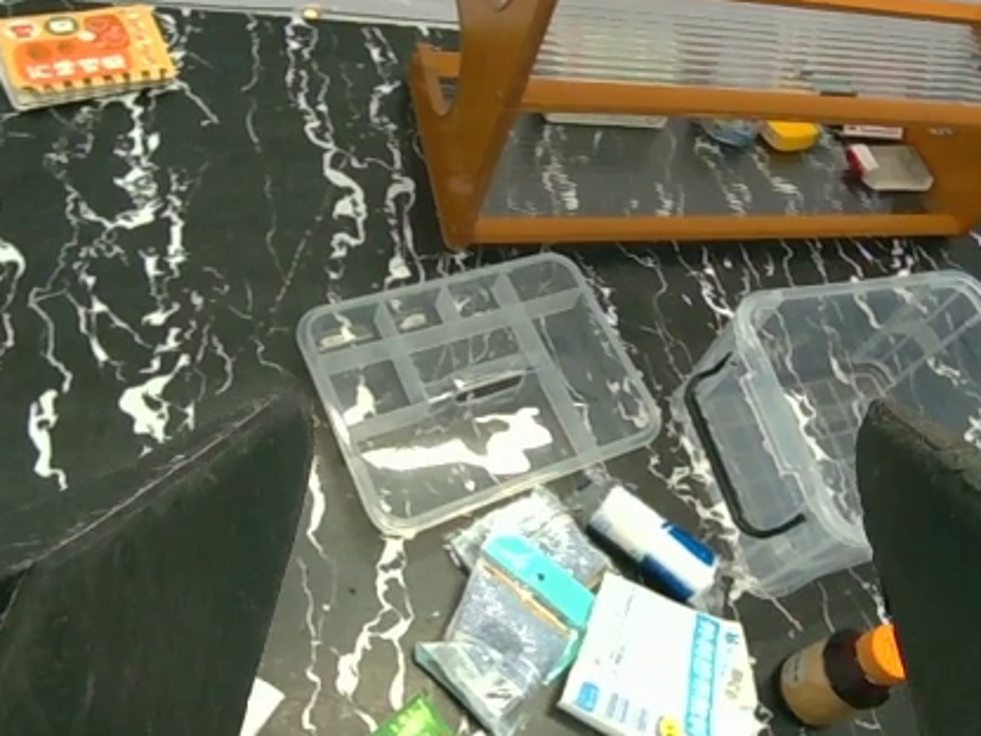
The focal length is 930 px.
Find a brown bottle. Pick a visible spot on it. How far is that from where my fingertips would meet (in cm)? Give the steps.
Where the fingertips would meet: pixel (578, 410), depth ≈ 14.9 cm
Brown bottle: pixel (838, 675), depth ≈ 51.2 cm
Ahead = object depth - fingertip depth = 51.2 - 14.9 = 36.3 cm
Right of the fingertips ≈ 14.0 cm
Down from the fingertips ≈ 19.5 cm
Total distance = √(ahead² + right² + down²) = √(36.3² + 14.0² + 19.5²) = 43.5 cm
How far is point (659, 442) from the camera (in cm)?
63.8
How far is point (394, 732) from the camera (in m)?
0.464
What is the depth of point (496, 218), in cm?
66.6
